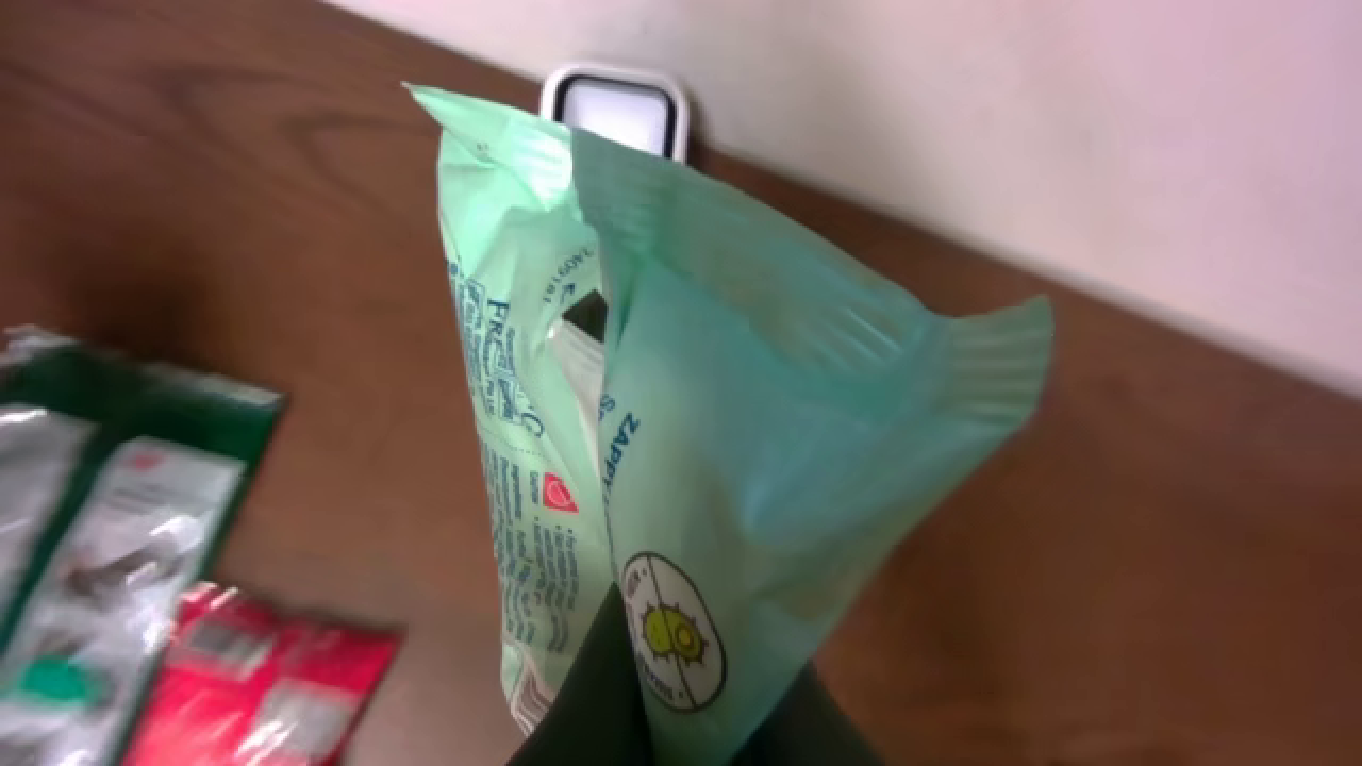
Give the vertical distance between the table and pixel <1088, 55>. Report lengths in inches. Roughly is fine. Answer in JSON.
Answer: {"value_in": 7}
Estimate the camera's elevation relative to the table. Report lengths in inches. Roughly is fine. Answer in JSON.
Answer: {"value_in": 17}
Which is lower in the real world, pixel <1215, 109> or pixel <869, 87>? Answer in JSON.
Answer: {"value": "pixel <869, 87>"}
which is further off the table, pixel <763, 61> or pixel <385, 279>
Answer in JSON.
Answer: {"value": "pixel <763, 61>"}
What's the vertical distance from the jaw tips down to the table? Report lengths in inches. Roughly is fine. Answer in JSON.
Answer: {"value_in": 13}
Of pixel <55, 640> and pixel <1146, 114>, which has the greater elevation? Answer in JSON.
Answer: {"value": "pixel <1146, 114>"}
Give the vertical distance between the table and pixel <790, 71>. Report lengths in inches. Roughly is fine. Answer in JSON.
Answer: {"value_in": 4}
